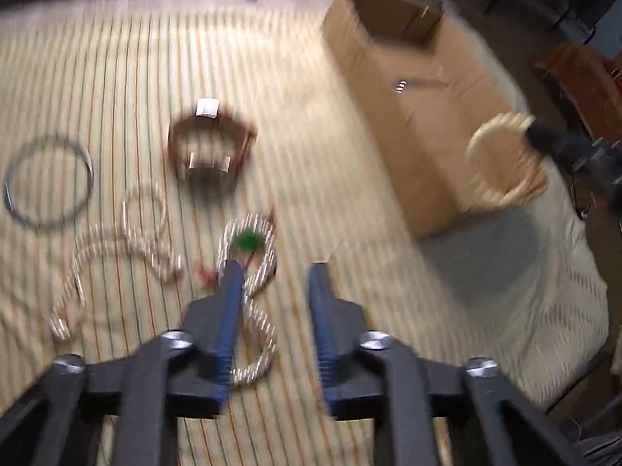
Operator: The brown cardboard box at (383, 39) from the brown leather-strap wristwatch at (222, 170), distance? Give it in millimetres.
Robot: Roughly 281mm
Operator: How wide does the hand have to open to take the brown leather-strap wristwatch at (222, 170)? Give it in millimetres.
Robot: Roughly 61mm
Operator: please estimate depth for the brown cardboard box at (383, 39)
Give it in millimetres.
Robot: Roughly 395mm
Operator: How far back from the lens is the brown leather-strap wristwatch at (222, 170)? Give it in millimetres.
Robot: Roughly 239mm
